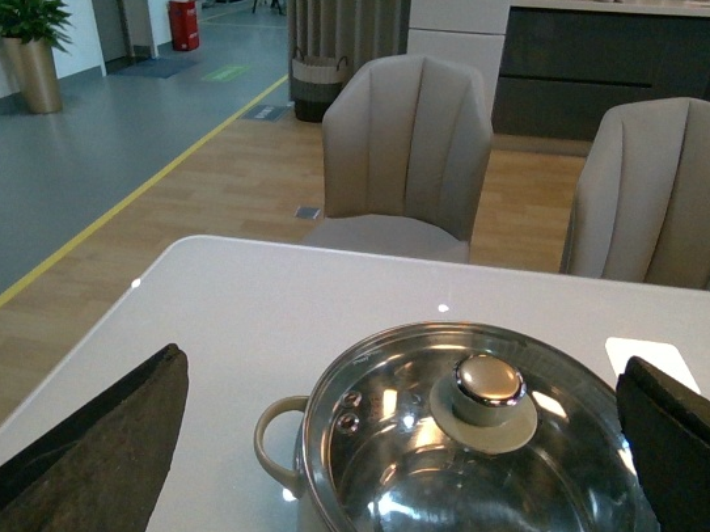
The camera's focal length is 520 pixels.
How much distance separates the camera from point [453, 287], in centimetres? 76.6 centimetres.
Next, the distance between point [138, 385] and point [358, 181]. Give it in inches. 59.3 inches.
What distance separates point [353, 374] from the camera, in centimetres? 41.2 centimetres.
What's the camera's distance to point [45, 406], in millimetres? 549 millimetres.
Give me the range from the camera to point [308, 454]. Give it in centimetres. 35.0 centimetres.
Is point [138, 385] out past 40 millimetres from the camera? Yep.
